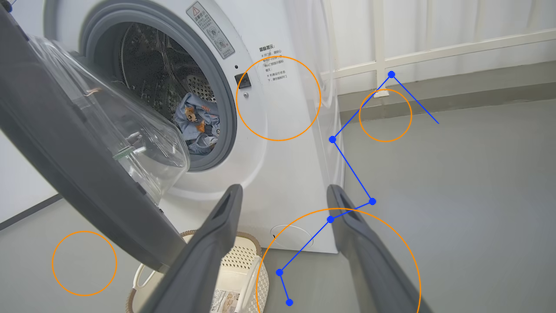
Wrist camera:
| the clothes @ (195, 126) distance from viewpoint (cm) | 48 |
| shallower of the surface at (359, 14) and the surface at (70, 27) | surface at (70, 27) |
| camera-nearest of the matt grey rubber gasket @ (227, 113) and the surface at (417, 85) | matt grey rubber gasket @ (227, 113) |
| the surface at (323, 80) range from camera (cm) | 42 |
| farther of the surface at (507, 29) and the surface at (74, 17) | surface at (507, 29) |
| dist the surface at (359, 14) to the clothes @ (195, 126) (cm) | 80 |
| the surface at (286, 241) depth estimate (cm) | 49 |
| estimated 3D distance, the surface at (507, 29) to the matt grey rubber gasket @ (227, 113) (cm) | 113 |
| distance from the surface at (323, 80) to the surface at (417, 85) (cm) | 78 |
